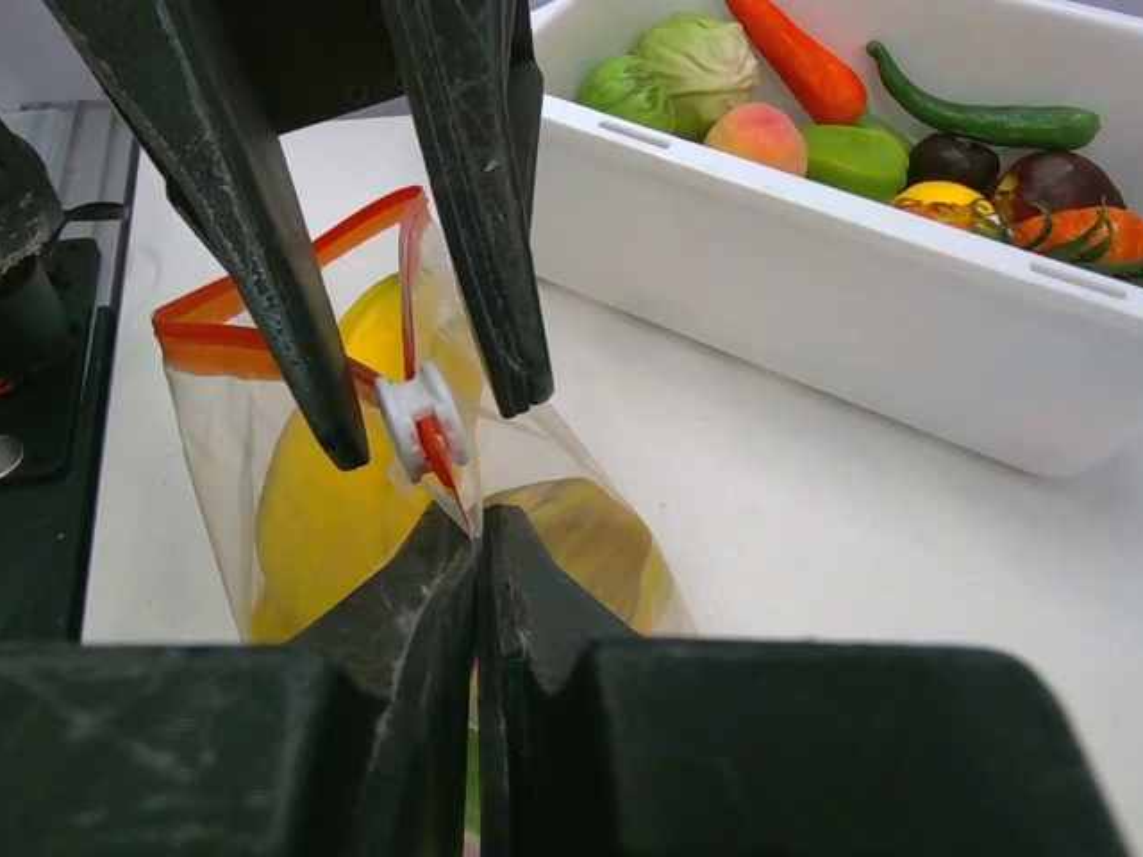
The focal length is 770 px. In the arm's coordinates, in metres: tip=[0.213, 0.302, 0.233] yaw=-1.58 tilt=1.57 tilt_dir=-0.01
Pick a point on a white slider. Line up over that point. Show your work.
White slider: at (417, 409)
Going straight down, the gripper lands at: (476, 519)
Error right in the image ≈ -0.011 m
Error up in the image ≈ 0.004 m
Image right, in the arm's axes = (cos(yaw), sin(yaw)) = (cos(-1.58), sin(-1.58)) = (-0.009, -1.000)
Image up, in the arm's axes = (-sin(yaw), cos(yaw)) = (1.000, -0.009)
Move = error right × image right + error up × image up = -0.011 × (-0.009, -1.000) + 0.004 × (1.000, -0.009) = (0.004, 0.011) m
Target = tip + move = (0.213, 0.302) + (0.004, 0.011) = (0.217, 0.313) m
Distance to move = √(0.004² + 0.011²) = 0.012 m
Lined up to begin with (within 0.02 m)? 0.012 < 0.02, so yes
